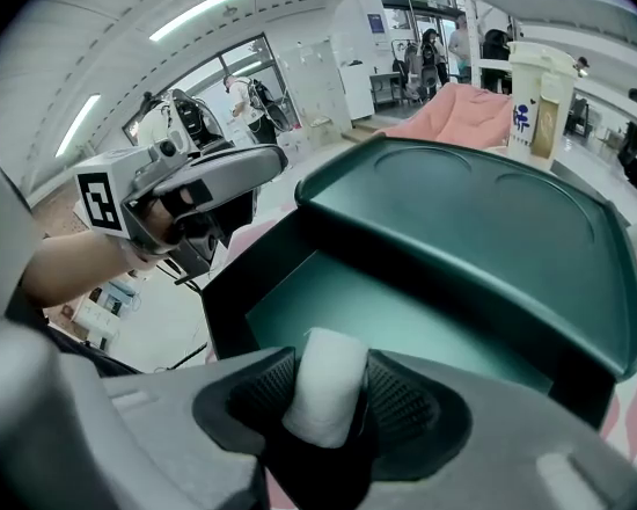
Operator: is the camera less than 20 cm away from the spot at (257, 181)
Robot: Yes
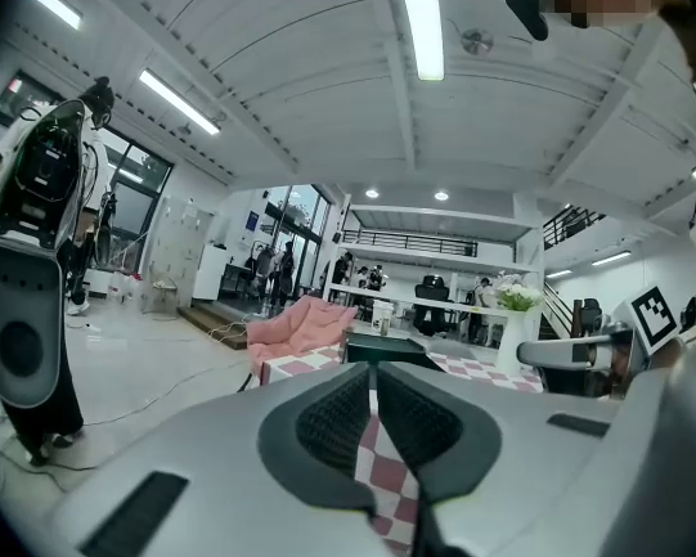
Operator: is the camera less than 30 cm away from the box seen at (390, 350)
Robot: No
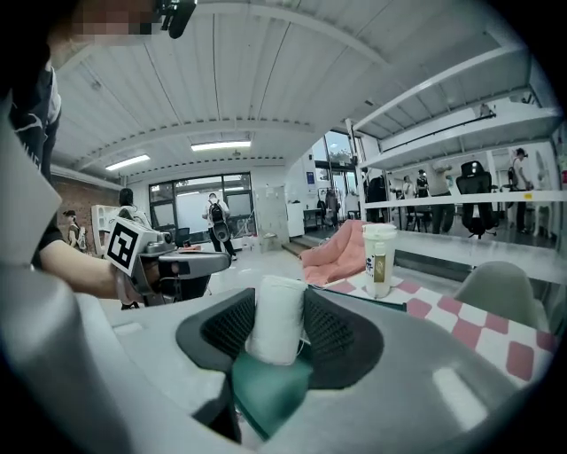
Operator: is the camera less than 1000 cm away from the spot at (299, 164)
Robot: Yes
